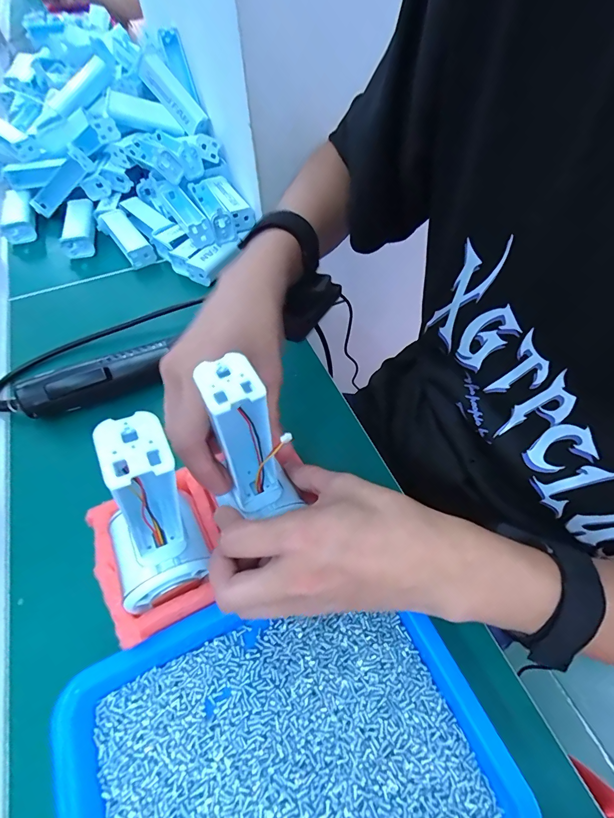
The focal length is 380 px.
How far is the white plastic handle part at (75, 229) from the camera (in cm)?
52.9
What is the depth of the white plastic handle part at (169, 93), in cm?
52.5
